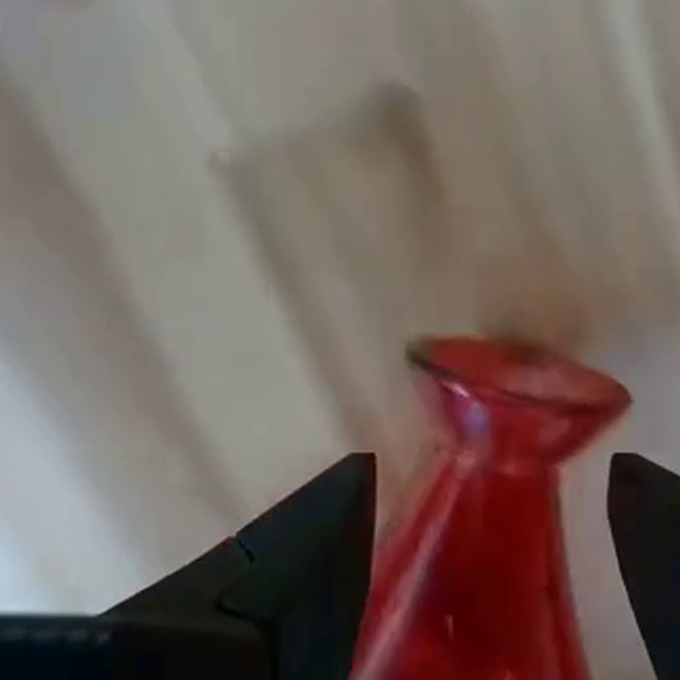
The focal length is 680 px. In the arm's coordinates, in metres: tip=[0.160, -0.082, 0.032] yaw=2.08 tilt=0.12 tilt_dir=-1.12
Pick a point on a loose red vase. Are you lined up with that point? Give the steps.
Loose red vase: pixel (480, 580)
Where the gripper would land: (504, 465)
Error right in the picture ≈ -0.003 m
Error up in the picture ≈ -0.019 m
Picture right, in the arm's axes = (cos(yaw), sin(yaw)) = (cos(2.08), sin(2.08)) = (-0.487, 0.873)
Picture up, in the arm's axes = (-sin(yaw), cos(yaw)) = (-0.873, -0.487)
Move = error right × picture right + error up × picture up = -0.003 × (-0.487, 0.873) + (-0.019) × (-0.873, -0.487) = (0.018, 0.007) m
Goal = tip + move = (0.160, -0.082) + (0.018, 0.007) = (0.178, -0.075) m
Distance to move = √(0.018² + 0.007²) = 0.019 m
Lined up (within 0.02 m)? 0.019 < 0.02, so yes
